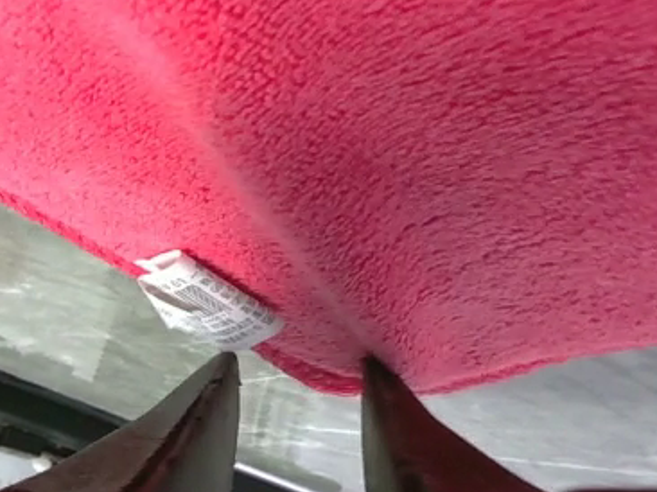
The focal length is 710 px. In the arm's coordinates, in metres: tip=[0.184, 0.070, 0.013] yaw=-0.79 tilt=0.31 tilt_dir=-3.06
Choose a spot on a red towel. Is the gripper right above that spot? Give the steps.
Red towel: at (498, 115)
Spot straight below the gripper: (297, 369)
Gap right in the image ≈ 0.024 m
Gap up in the image ≈ 0.085 m
Image right, in the arm's axes = (cos(yaw), sin(yaw)) = (cos(-0.79), sin(-0.79)) = (0.704, -0.710)
Image up, in the arm's axes = (-sin(yaw), cos(yaw)) = (0.710, 0.704)
Move = gap right * image right + gap up * image up = 0.024 * (0.704, -0.710) + 0.085 * (0.710, 0.704) = (0.077, 0.043) m
Goal = tip + move = (0.184, 0.070) + (0.077, 0.043) = (0.261, 0.113) m
Distance to move = sqrt(0.077^2 + 0.043^2) = 0.088 m
Lined up (within 0.02 m)? 0.088 >= 0.02, so no
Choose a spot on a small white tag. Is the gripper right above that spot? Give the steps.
Small white tag: at (194, 302)
Spot straight below the gripper: (297, 369)
Gap right in the image ≈ -0.016 m
Gap up in the image ≈ 0.034 m
Image right, in the arm's axes = (cos(yaw), sin(yaw)) = (cos(-0.79), sin(-0.79)) = (0.704, -0.710)
Image up, in the arm's axes = (-sin(yaw), cos(yaw)) = (0.710, 0.704)
Move = gap right * image right + gap up * image up = -0.016 * (0.704, -0.710) + 0.034 * (0.710, 0.704) = (0.013, 0.035) m
Goal = tip + move = (0.184, 0.070) + (0.013, 0.035) = (0.197, 0.105) m
Distance to move = sqrt(0.013^2 + 0.035^2) = 0.037 m
Lined up (within 0.02 m)? 0.037 >= 0.02, so no
